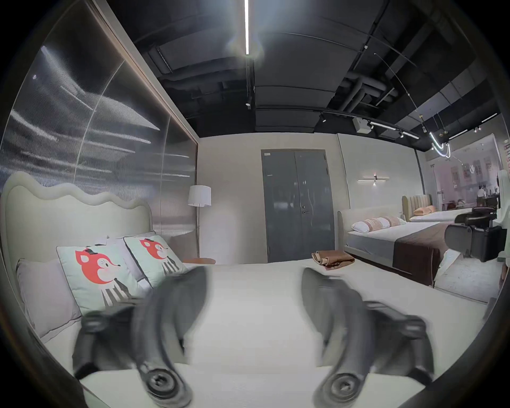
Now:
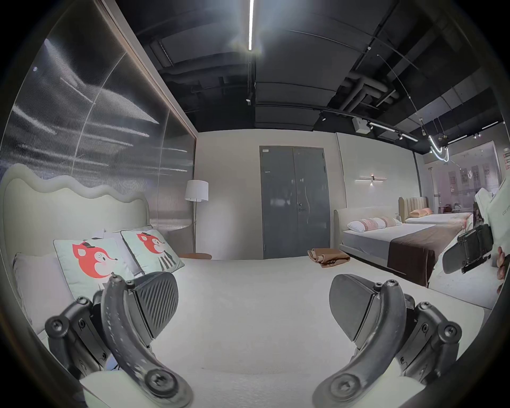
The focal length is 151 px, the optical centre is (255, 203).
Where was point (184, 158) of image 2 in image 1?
[186, 164]
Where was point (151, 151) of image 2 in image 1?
[152, 158]
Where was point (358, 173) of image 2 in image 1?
[361, 173]
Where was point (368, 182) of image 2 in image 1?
[370, 182]
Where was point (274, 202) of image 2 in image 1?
[277, 205]
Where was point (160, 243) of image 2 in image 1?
[163, 248]
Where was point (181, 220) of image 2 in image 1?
[184, 226]
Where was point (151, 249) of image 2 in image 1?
[154, 255]
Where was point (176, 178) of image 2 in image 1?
[179, 184]
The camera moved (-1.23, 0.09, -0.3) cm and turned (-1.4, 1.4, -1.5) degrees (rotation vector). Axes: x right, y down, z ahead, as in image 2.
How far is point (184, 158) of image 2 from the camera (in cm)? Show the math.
Match in image 1: (186, 164)
Lens distortion: too large to triangulate
Depth ≈ 253.3 cm
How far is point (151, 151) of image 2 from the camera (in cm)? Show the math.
Match in image 1: (152, 158)
Lens distortion: too large to triangulate
Depth ≈ 150.1 cm
